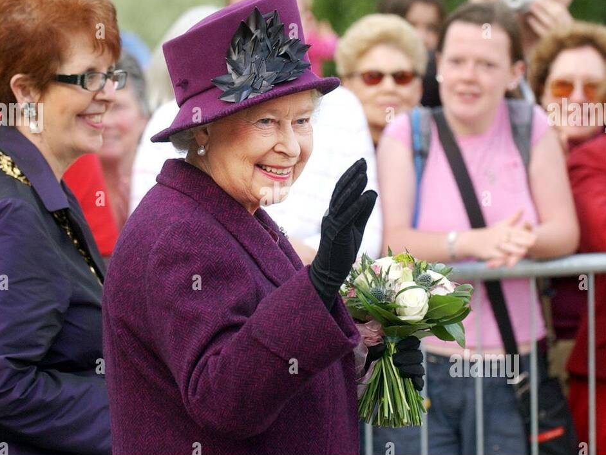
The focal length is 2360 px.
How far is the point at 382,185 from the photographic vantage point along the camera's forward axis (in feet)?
31.2

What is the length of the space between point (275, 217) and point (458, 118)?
1.32 metres

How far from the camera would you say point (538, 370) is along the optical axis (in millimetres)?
9401

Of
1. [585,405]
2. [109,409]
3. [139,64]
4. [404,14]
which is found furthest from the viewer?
[404,14]

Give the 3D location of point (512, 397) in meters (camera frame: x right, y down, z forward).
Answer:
(0.82, 0.67, 9.25)

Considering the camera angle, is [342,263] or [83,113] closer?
[342,263]

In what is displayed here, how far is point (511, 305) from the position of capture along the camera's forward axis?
935 cm

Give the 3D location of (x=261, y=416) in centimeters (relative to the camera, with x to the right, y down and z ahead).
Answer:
(-9, 40, 494)

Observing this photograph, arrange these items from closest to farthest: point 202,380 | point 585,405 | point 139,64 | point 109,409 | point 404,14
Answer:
1. point 202,380
2. point 109,409
3. point 585,405
4. point 139,64
5. point 404,14

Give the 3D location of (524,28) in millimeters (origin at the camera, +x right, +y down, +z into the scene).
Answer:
(1167, -1050, 12466)

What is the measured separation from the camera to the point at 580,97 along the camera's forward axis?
11.1 meters

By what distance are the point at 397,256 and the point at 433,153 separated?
130 inches

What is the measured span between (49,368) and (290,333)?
71.2 inches

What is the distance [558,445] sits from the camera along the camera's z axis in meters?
9.22

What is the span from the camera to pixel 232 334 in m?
5.00

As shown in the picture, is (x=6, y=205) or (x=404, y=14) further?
(x=404, y=14)

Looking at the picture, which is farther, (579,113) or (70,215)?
(579,113)

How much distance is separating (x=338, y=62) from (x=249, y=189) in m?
5.60

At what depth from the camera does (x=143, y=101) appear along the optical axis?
10951 mm

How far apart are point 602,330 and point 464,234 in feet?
2.52

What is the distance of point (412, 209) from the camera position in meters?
9.50

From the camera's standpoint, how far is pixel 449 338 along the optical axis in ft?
20.7

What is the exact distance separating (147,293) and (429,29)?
28.1 feet
